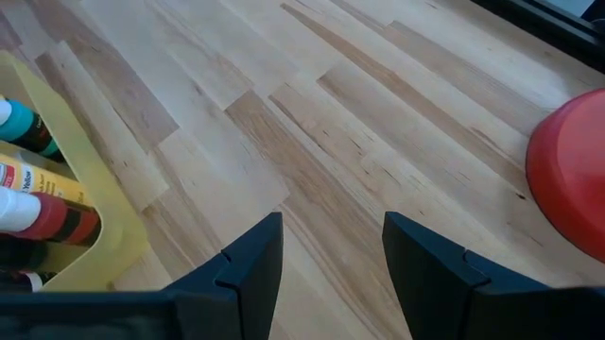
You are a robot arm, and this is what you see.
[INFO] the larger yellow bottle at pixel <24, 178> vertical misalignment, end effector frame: Down 1.1 in.
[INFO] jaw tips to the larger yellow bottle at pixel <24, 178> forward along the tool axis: 4.4 in.
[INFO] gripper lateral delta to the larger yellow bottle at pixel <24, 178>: Left 8.8 in.
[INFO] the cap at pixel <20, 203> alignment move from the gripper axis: Left 8.0 in / down 1.4 in.
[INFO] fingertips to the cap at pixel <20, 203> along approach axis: 3.3 in.
